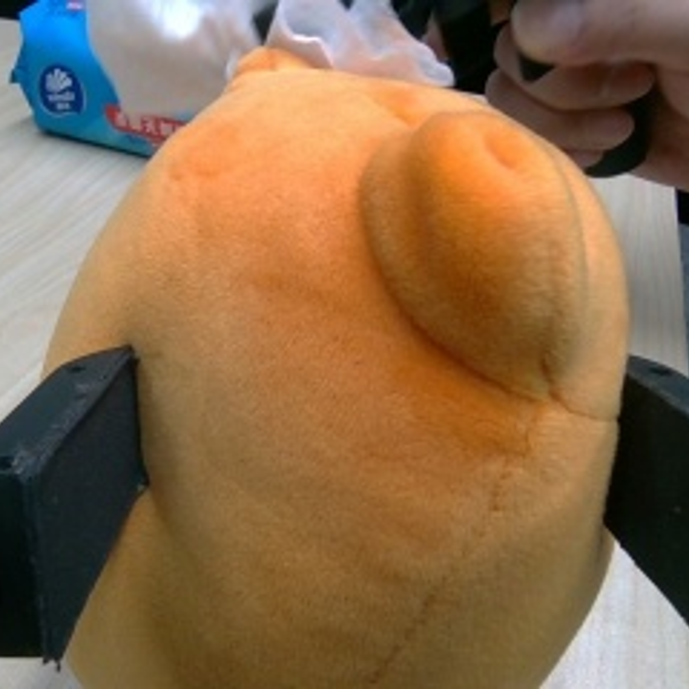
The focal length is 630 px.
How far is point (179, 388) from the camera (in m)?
0.084
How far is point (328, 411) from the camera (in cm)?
7.6
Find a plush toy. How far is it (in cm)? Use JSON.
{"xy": [340, 403], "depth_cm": 7.6}
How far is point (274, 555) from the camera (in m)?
0.078
